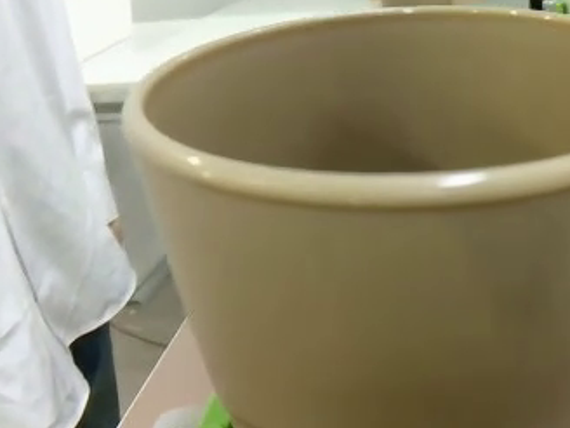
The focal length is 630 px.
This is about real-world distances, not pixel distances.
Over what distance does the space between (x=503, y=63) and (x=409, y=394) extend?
68 millimetres

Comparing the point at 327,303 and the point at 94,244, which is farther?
the point at 94,244

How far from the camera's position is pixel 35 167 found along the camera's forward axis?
1.569 ft

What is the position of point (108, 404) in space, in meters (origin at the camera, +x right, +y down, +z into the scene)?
(-0.186, 0.199, 0.622)

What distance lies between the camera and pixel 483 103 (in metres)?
0.11

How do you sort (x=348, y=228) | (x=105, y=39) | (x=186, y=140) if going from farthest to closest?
(x=105, y=39)
(x=186, y=140)
(x=348, y=228)

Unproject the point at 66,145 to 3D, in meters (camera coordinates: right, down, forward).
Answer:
(-0.194, -0.057, 0.536)

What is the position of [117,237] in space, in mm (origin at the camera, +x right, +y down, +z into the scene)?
(-168, 25, 619)

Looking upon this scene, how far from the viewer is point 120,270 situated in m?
0.58

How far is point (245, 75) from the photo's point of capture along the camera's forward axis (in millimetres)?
106

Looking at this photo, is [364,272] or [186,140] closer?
[364,272]

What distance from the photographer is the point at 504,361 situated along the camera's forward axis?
0.205 feet

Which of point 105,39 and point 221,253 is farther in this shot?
point 105,39

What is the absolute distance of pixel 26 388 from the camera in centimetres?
39.6

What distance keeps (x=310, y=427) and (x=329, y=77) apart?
0.07 m

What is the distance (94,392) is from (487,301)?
59.0 centimetres

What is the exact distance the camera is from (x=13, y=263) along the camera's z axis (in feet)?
1.35

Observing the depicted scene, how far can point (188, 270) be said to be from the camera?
0.07 m

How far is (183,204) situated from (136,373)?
171.9 centimetres

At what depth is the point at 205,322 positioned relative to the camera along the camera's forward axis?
3.06 inches

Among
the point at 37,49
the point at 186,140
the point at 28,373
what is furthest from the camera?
the point at 37,49

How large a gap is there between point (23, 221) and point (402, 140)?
0.42 meters
